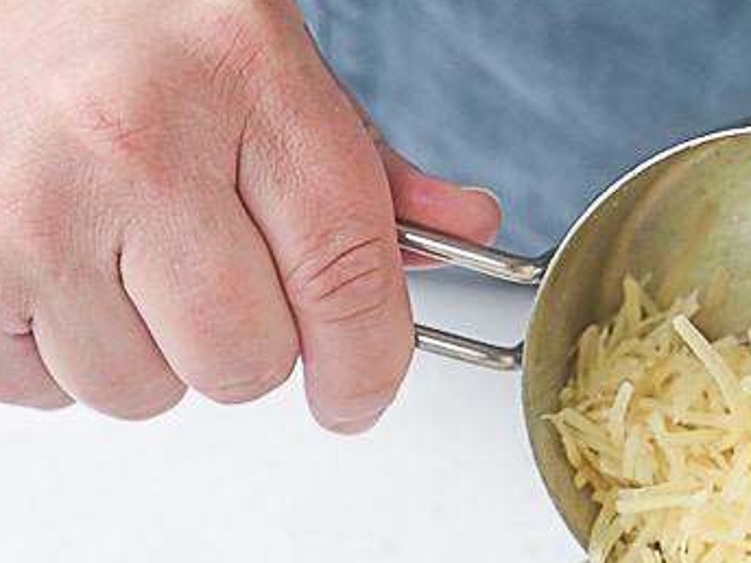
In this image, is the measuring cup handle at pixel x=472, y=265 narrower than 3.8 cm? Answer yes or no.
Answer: yes
